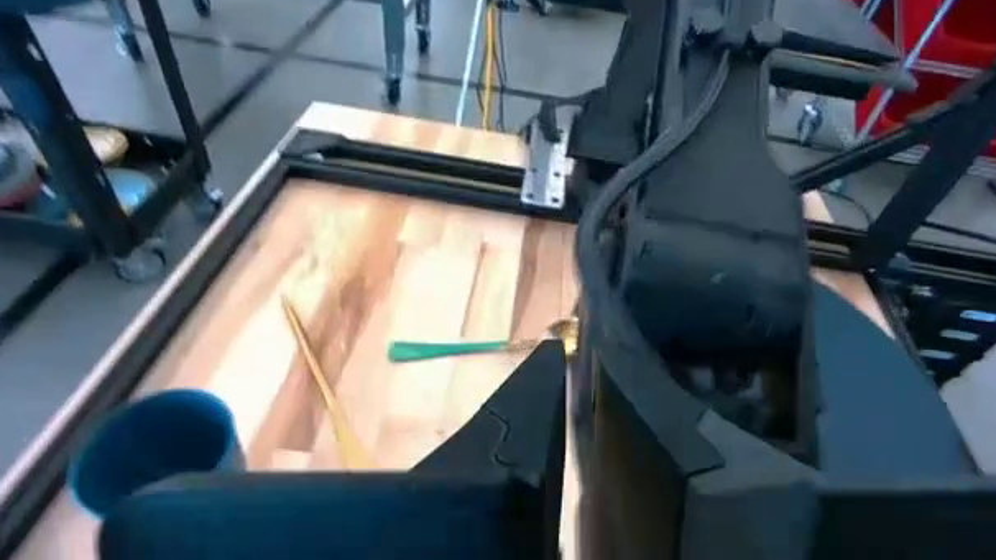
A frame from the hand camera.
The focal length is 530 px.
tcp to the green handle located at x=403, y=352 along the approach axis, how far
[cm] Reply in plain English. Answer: Depth-wise, along the approach, the green handle located at x=403, y=352 lies in front of the fingers by 33.9 cm.
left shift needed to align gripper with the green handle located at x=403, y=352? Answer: yes
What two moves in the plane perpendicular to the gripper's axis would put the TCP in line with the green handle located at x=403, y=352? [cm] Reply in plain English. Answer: The alignment correction needed for the green handle located at x=403, y=352 in gripper coordinates is 12.9 cm to the left and 18.3 cm down.
